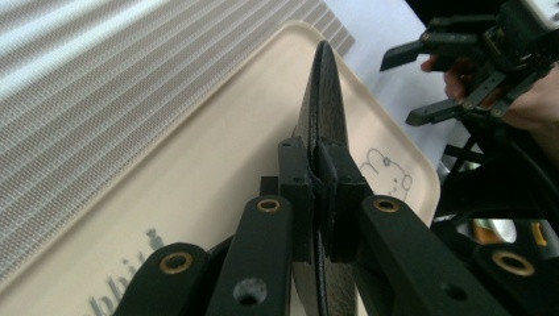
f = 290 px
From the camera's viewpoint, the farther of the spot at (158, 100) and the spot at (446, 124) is the spot at (446, 124).
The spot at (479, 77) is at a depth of 271 mm.
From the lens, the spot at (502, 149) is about 377 mm away.
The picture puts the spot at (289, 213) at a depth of 73 mm.
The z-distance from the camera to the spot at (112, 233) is 187 mm.
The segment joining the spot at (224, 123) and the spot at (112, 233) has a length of 116 mm.
